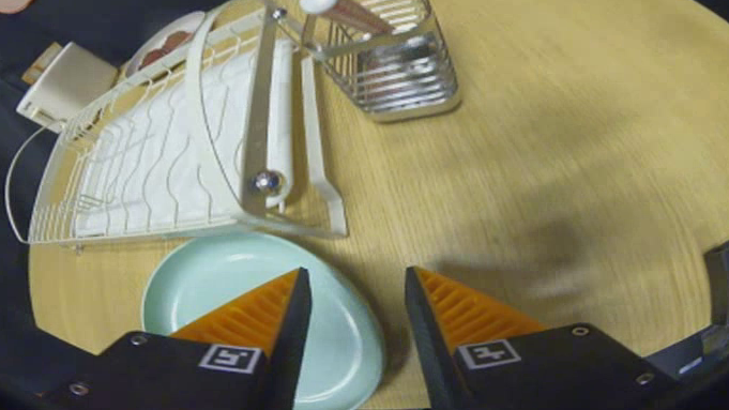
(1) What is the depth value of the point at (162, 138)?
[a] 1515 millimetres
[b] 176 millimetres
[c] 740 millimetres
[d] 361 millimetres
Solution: d
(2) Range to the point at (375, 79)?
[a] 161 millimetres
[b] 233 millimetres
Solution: b
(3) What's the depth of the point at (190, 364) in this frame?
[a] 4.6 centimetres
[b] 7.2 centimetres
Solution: b
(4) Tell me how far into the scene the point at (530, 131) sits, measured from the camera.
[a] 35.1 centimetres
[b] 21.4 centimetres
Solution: b
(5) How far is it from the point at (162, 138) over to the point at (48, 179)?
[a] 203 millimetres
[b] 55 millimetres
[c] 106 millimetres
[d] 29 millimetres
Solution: a
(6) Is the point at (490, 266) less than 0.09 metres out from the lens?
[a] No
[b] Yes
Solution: a
